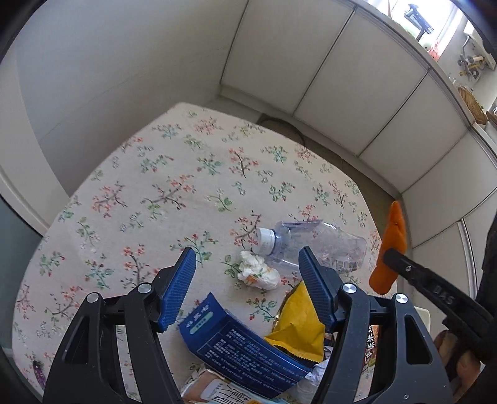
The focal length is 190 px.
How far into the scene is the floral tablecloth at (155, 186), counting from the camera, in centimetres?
24 cm
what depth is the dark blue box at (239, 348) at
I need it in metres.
0.13 m
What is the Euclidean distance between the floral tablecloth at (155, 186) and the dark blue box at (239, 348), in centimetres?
22 cm
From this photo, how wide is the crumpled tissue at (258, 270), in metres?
0.04 m
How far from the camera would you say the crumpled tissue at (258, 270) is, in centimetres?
20 cm
